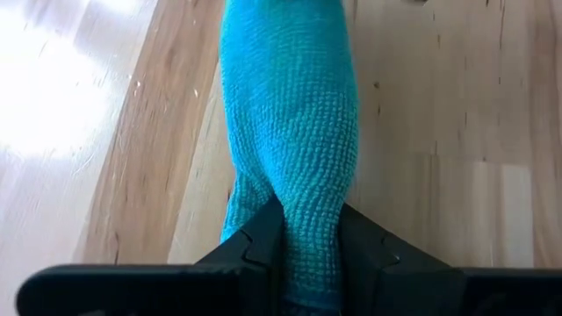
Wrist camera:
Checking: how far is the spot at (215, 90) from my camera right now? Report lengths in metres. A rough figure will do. That's 0.12 m.
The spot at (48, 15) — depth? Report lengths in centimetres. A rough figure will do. Roughly 14 cm from the viewpoint.
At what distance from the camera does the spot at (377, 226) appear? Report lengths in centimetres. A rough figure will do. Looks like 8 cm.
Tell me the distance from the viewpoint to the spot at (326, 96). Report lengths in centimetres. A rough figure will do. I'd estimate 9 cm.
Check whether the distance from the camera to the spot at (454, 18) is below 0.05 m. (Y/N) N.
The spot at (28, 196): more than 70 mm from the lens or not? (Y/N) Y.
